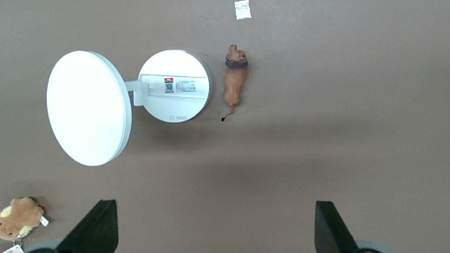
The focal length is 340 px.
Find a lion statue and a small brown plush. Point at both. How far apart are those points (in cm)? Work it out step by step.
Lion statue: pixel (236, 85), depth ~ 51.4 cm
Small brown plush: pixel (17, 217), depth ~ 57.4 cm
Offset across the image ~ 44.1 cm
Depth offset = 57.4 - 51.4 = 6.0 cm
Straight-line distance = sqrt(offset across the image**2 + depth offset**2) = sqrt(44.1**2 + 6.0**2) = 44.5 cm
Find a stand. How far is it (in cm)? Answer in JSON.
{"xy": [173, 87], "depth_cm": 54.6}
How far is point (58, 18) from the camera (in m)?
0.574
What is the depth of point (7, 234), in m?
0.572
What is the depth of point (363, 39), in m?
0.541
